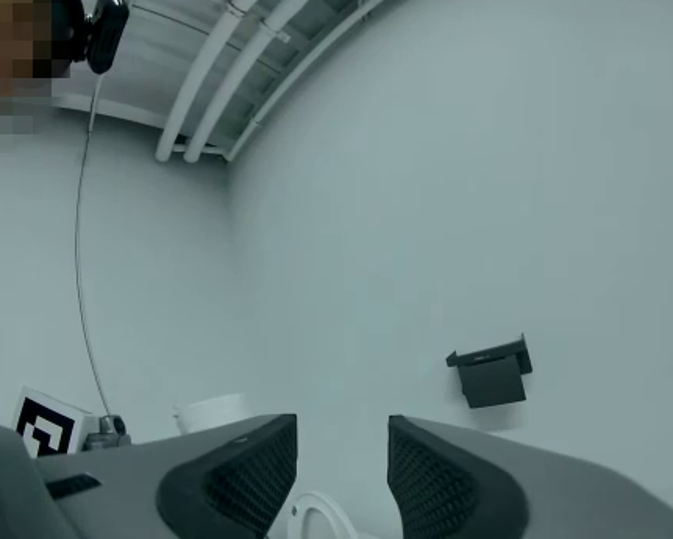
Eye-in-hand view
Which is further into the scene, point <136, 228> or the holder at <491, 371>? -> point <136, 228>
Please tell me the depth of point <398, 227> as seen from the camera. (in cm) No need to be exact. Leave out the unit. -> 73
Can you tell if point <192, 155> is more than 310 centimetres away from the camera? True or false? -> False
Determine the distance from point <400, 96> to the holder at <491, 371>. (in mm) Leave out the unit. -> 929
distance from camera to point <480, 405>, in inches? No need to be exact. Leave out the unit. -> 17
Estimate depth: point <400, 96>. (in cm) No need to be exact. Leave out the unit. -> 77
